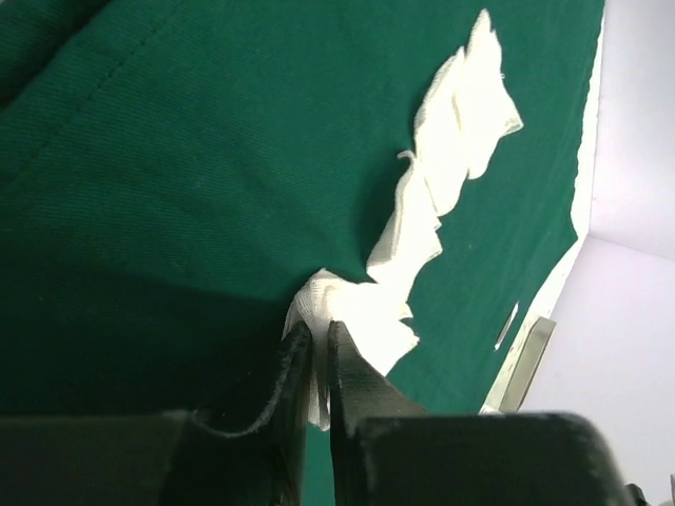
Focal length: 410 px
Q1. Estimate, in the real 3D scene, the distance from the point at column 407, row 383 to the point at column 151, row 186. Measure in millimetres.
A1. 228 mm.

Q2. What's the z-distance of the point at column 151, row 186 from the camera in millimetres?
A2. 86 mm.

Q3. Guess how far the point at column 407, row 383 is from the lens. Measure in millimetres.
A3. 274 mm.

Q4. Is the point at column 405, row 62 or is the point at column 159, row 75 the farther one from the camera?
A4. The point at column 405, row 62.

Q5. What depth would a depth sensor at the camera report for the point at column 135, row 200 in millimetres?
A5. 85 mm.

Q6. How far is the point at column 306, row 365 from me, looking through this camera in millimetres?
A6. 99 mm.

